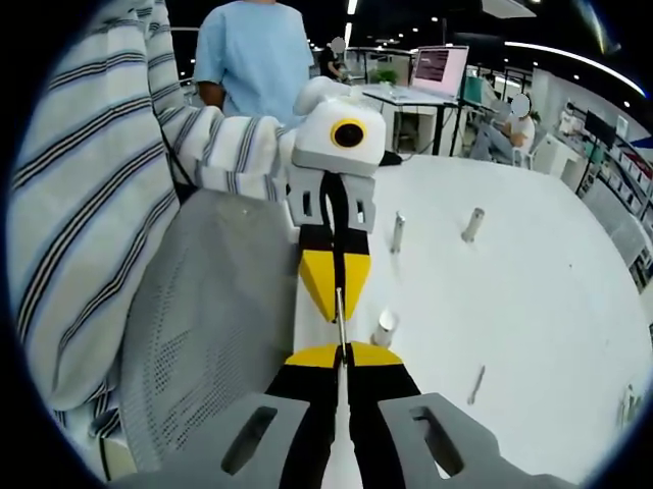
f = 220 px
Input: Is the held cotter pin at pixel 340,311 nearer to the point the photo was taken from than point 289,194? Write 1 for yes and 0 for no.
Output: 1
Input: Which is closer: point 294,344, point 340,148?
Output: point 340,148
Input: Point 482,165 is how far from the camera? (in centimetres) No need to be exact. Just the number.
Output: 57
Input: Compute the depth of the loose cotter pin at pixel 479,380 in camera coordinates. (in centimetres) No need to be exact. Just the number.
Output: 18
